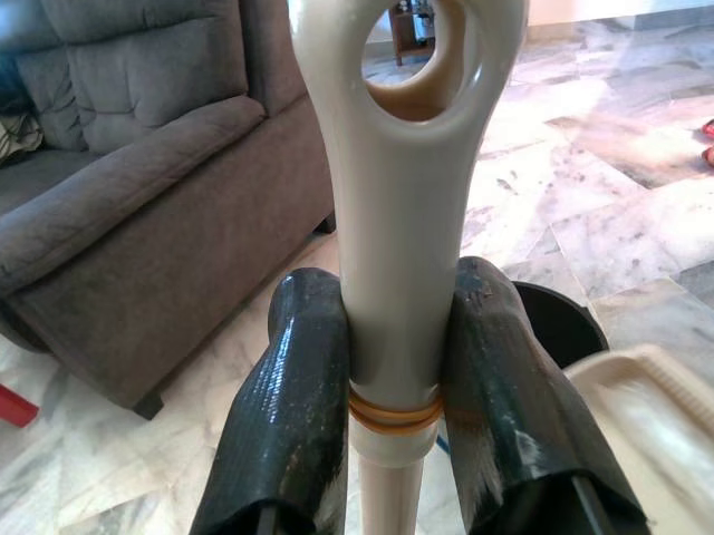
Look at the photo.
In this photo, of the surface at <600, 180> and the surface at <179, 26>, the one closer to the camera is the surface at <179, 26>.
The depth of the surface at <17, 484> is 105 cm.
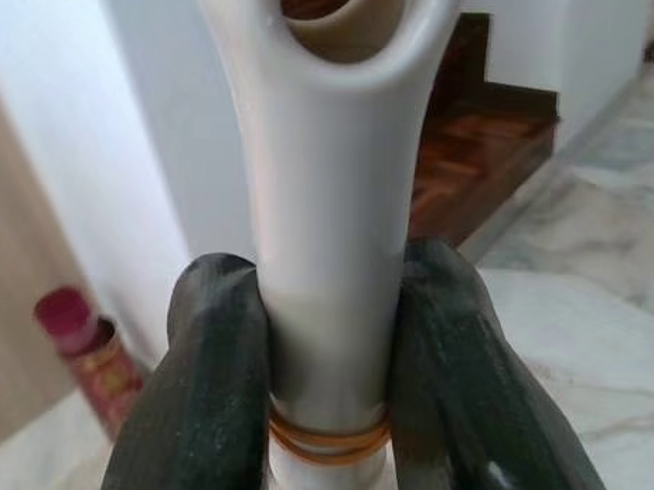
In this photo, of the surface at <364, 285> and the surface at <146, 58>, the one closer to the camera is the surface at <364, 285>.
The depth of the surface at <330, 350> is 8 cm.
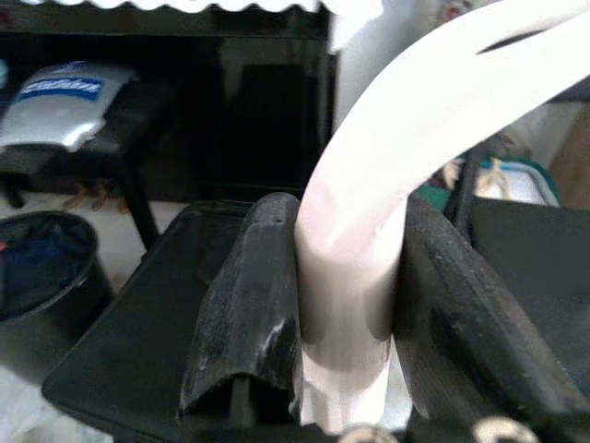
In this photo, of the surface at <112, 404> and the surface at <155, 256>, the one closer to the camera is the surface at <112, 404>.
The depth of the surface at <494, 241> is 57 cm.
